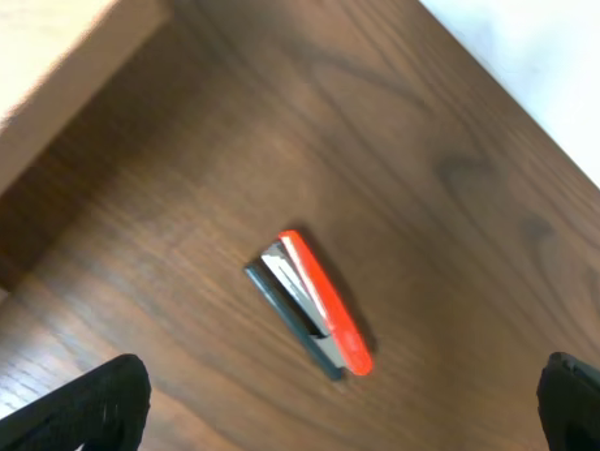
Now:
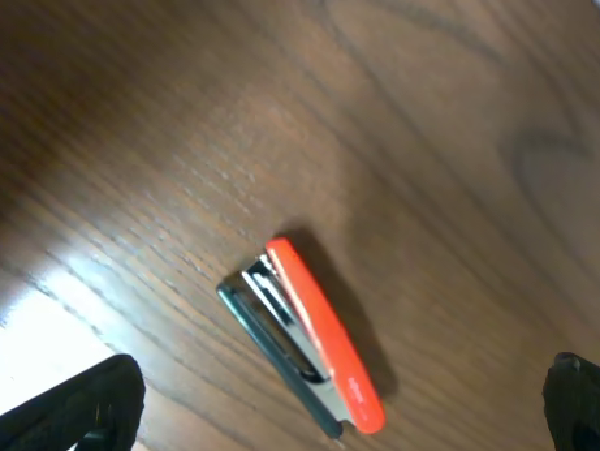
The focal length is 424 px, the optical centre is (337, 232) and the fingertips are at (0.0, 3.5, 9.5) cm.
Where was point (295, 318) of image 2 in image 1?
[303, 289]
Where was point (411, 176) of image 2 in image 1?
[377, 189]
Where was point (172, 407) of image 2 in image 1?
[204, 370]
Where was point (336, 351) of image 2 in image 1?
[334, 314]
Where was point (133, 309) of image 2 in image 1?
[175, 291]
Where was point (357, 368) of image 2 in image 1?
[350, 326]
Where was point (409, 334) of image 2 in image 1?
[382, 304]
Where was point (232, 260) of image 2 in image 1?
[250, 251]
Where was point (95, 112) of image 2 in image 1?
[148, 141]
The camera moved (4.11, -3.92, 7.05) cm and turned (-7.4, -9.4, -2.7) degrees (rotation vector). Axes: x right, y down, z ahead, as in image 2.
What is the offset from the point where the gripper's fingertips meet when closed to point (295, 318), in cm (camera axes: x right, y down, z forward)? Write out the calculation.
Same point in image 1: (303, 289)
Lens distortion: small
Without the rotation = (303, 289) rotated by (7.4, 9.4, 2.7) degrees = (371, 234)
Parallax in y = 234 - 318 = -84 px
Pixels from centre = 234 - 232 = 2 px
Depth = (focal length * move down - pixels from centre * move ahead) / parallax = (424 * (-3.92) - 2 * 7.05) / (-84) = (-1662.08 - 14.1) / (-84) = -1676.18 / (-84) = 20.0 cm
Right of the camera = (x - centre x) * depth / focal length = (295 - 337) * 20.0 / 424 = -2.0 cm
Down from the camera = (y - centre y) * depth / focal length = (318 - 232) * 20.0 / 424 = 4.1 cm
Offset = (right, down, depth) - fingertips = (-2.0, 4.1, 20.0) - (0.0, 3.5, 9.5) = (-2.0, 0.6, 10.5) cm
Would closing now pinch that exact spot? no
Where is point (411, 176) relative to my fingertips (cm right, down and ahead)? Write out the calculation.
Same point in image 1: (377, 189)
Lens distortion: small
Without the rotation = (377, 189) rotated by (7.4, 9.4, 2.7) degrees = (454, 134)
Parallax in x = 454 - 411 = 43 px
Pixels from centre = 454 - 337 = 117 px
Depth = (focal length * move right - pixels from centre * move ahead) / parallax = (424 * 4.11 - 117 * 7.05) / 43 = (1742.64 - 824.85) / 43 = 917.79 / 43 = 21.3 cm
Right of the camera = (x - centre x) * depth / focal length = (411 - 337) * 21.3 / 424 = 3.7 cm
Down from the camera = (y - centre y) * depth / focal length = (176 - 232) * 21.3 / 424 = -2.8 cm
Offset = (right, down, depth) - fingertips = (3.7, -2.8, 21.3) - (0.0, 3.5, 9.5) = (3.7, -6.3, 11.8) cm
Would closing now pinch that exact spot? no
